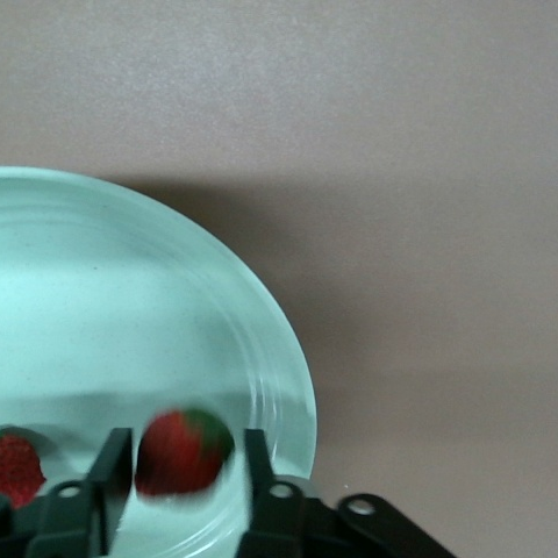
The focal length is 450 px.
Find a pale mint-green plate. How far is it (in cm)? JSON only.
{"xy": [50, 302], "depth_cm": 17.0}
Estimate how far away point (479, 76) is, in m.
0.155
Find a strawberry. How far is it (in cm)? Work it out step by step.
Location: (186, 444)
Edge pixels: (139, 454), (233, 448)
Size in pixels = √((233 − 139)² + (454 − 448)²) = 94 px
Actual size ≈ 3.2 cm
Distance = focal length × actual size / size in pixels = 450 × 3.2 / 94 = 15.3 cm
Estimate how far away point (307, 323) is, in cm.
18.1
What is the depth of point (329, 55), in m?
0.152
